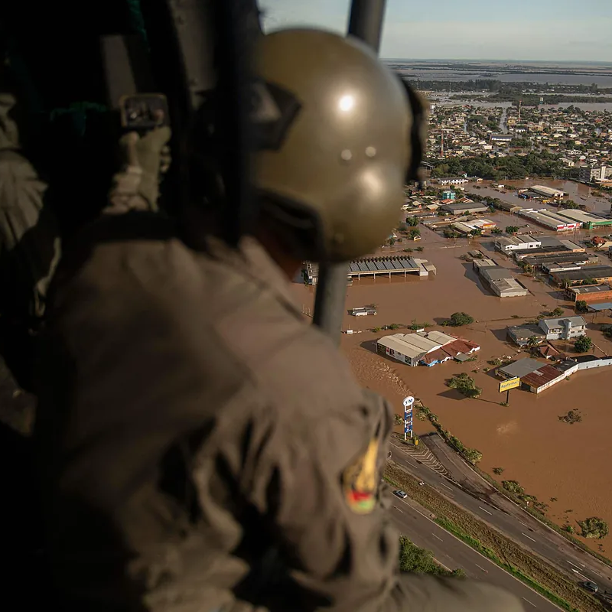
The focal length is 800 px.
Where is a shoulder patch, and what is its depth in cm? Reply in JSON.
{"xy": [362, 480], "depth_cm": 88.6}
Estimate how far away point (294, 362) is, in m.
0.858
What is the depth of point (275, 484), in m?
0.847
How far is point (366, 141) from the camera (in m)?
0.934
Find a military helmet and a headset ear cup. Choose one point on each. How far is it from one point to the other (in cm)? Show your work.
Military helmet: at (331, 143), depth ≈ 92.0 cm
Headset ear cup: at (417, 131), depth ≈ 96.8 cm
Offset in the image plane ≈ 10.1 cm
Depth offset = 96.8 - 92.0 = 4.8 cm
Total distance = √(offset in the image plane² + depth offset²) = √(10.1² + 4.8²) = 11.2 cm
